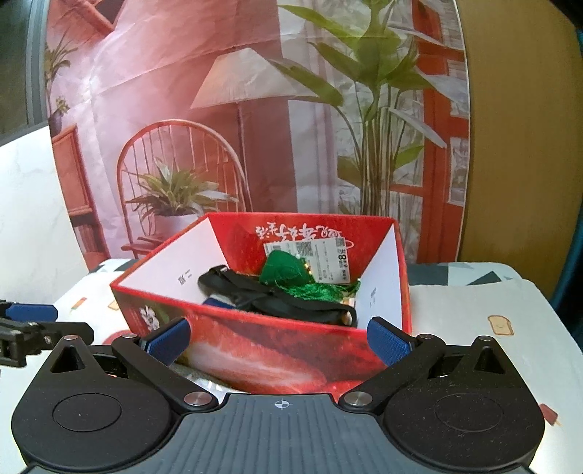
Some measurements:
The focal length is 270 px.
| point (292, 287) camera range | 0.385 m |
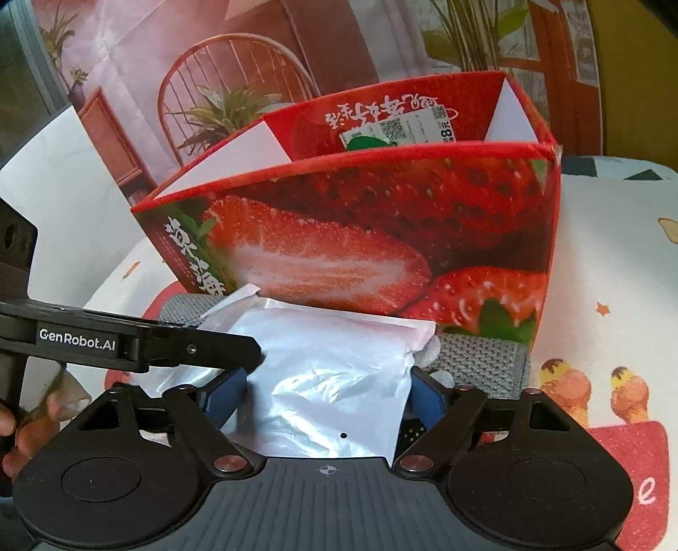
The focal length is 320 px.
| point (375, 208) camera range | 0.134 m |
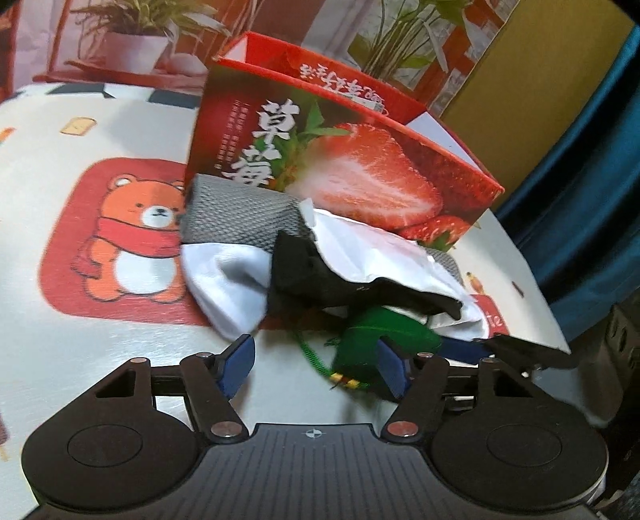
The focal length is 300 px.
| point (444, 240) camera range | 0.324 m |
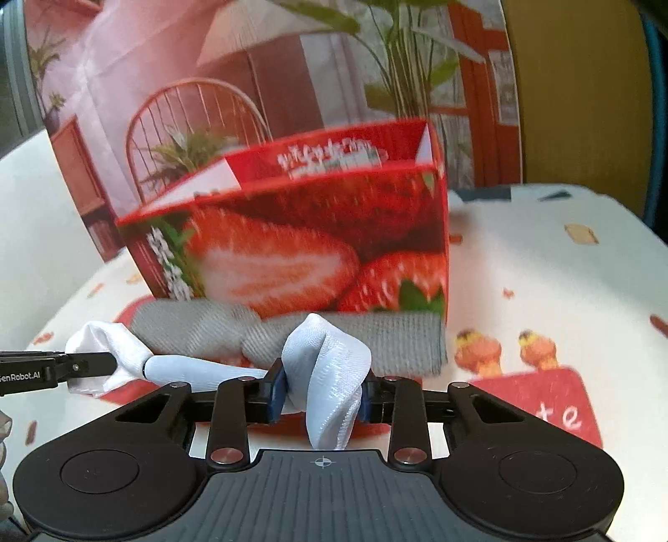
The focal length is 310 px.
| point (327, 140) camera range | 0.372 m |
